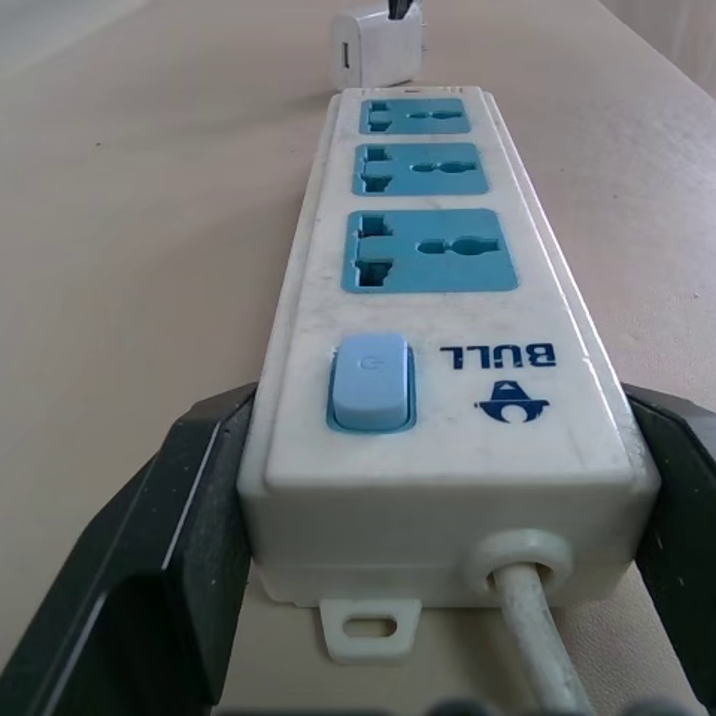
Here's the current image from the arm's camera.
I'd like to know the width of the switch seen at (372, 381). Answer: 11 mm
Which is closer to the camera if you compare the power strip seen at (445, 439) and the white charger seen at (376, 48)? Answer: the power strip
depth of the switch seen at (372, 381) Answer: 85 mm
